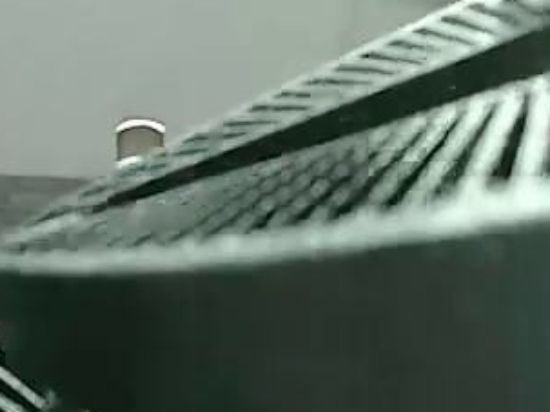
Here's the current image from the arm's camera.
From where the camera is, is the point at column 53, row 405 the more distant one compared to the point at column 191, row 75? no
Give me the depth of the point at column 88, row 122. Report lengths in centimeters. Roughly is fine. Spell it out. fifty-seven centimetres
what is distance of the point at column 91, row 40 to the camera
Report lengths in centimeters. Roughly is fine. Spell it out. fifty-three centimetres
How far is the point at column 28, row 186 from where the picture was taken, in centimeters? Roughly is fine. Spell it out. fifty-seven centimetres
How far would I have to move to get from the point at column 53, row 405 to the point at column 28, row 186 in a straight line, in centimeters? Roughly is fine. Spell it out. fifty centimetres
